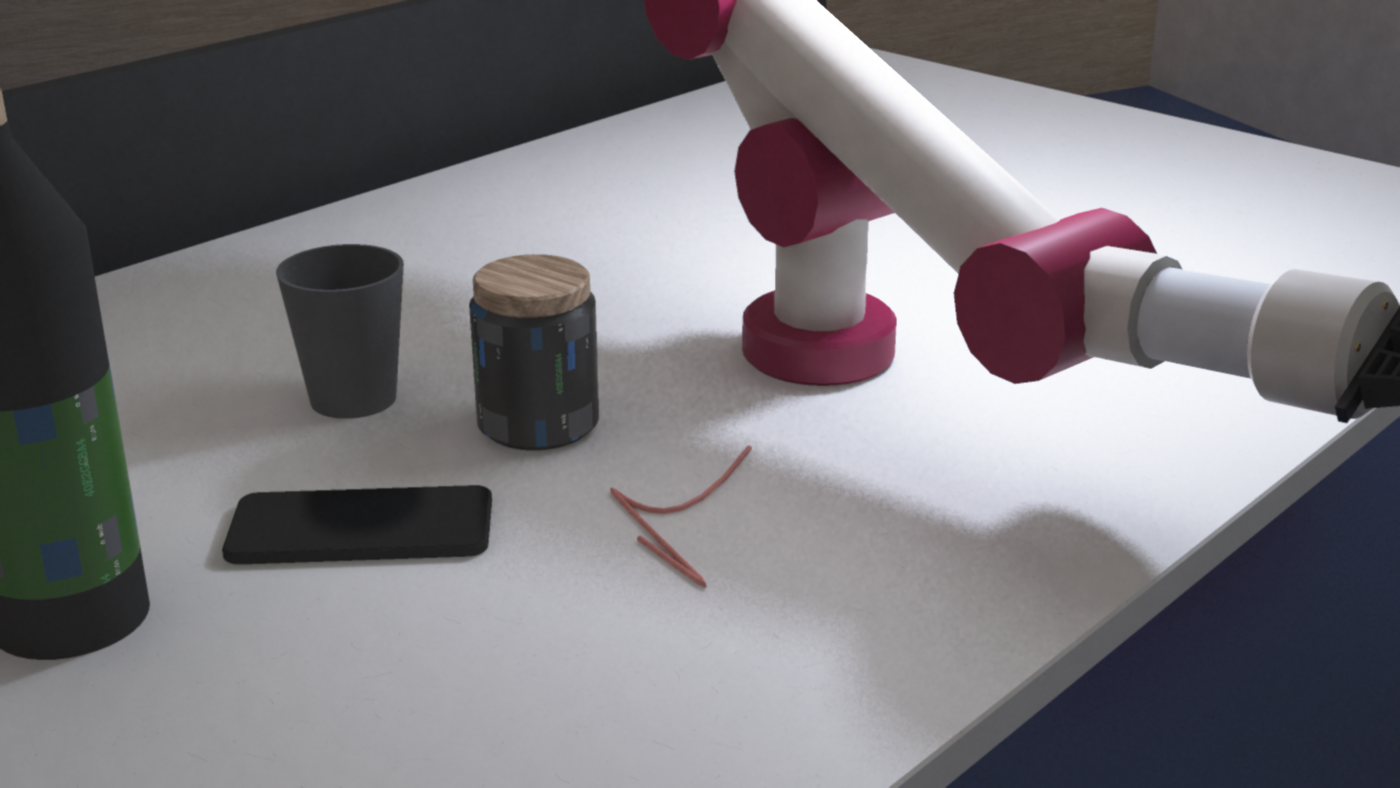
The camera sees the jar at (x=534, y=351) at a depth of 113.5 cm.
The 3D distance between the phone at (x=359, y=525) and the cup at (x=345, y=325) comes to 16.9 cm.
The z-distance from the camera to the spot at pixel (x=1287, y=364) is 93.1 cm.
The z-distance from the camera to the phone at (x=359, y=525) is 107.0 cm.
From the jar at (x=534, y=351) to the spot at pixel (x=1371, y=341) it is 51.5 cm.
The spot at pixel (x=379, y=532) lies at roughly 106.2 cm from the camera.
